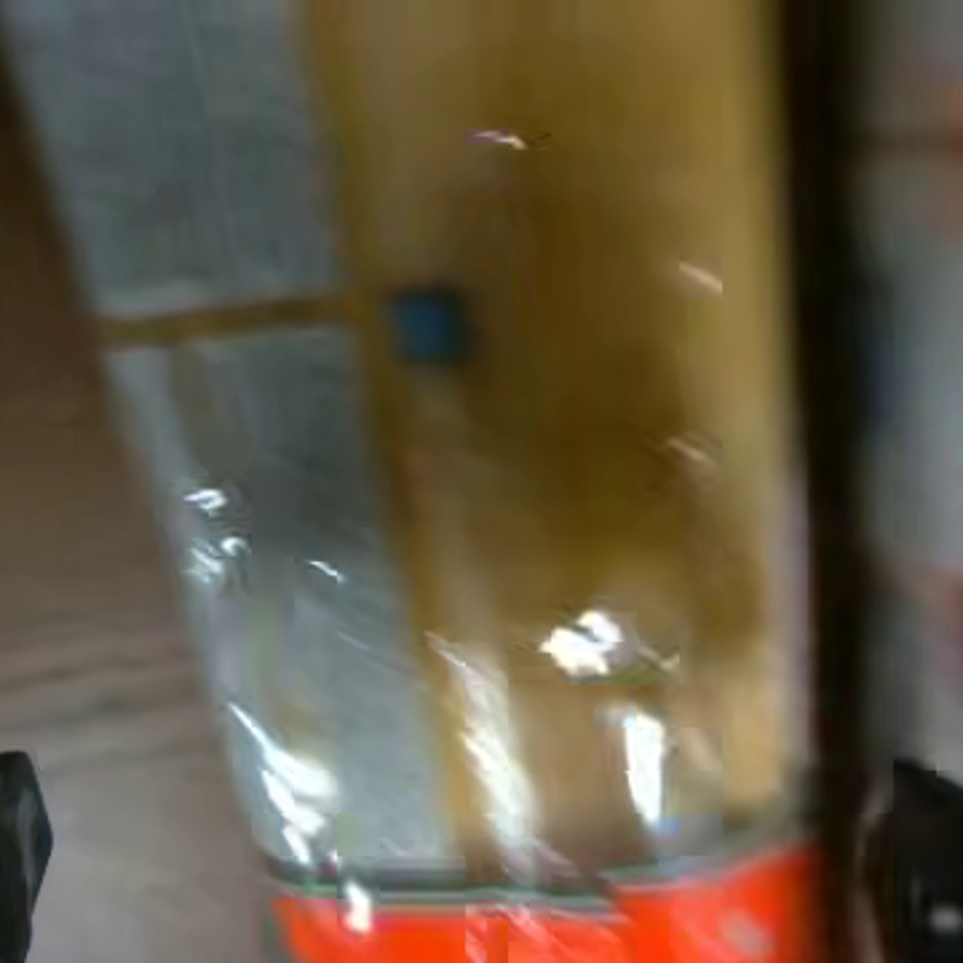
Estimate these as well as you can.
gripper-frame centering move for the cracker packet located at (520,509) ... 0.7 centimeters right / 2.6 centimeters up
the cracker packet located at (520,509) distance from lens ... 10.1 centimeters
